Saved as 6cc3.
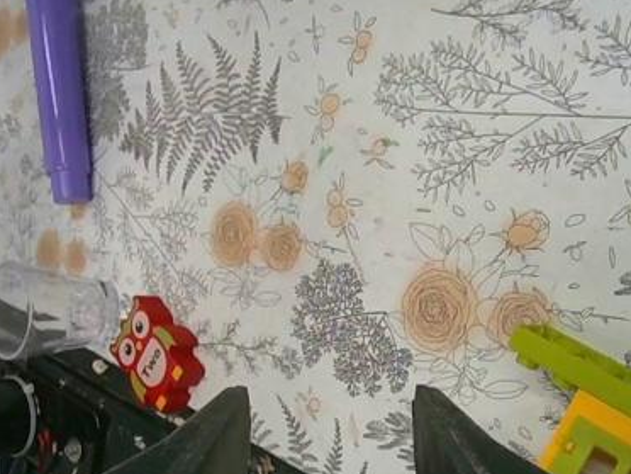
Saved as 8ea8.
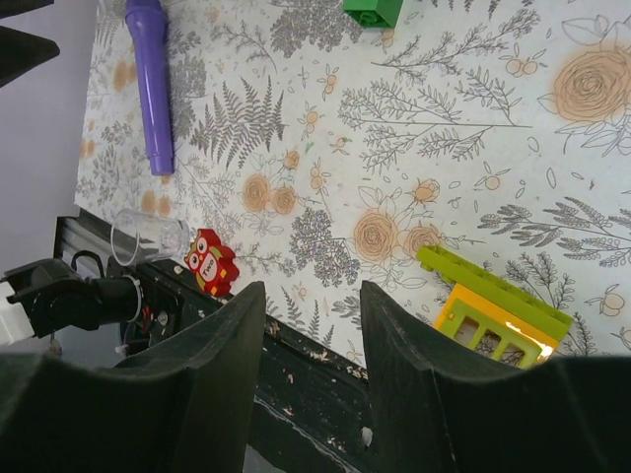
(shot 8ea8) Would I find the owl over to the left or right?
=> Left
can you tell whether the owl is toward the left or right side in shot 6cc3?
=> Left
